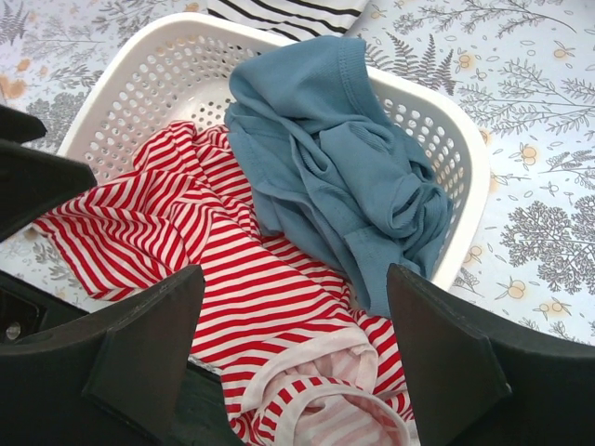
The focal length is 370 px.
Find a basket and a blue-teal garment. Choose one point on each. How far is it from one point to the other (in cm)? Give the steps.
Basket: pixel (168, 76), depth ≈ 38.8 cm
Blue-teal garment: pixel (341, 181), depth ≈ 27.3 cm
Offset across the image ≈ 21.3 cm
Depth offset = 38.8 − 27.3 = 11.5 cm
Straight-line distance = √(offset across the image² + depth offset²) = √(21.3² + 11.5²) = 24.2 cm
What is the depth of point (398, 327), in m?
0.135
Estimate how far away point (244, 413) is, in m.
0.222
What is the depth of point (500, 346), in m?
0.069
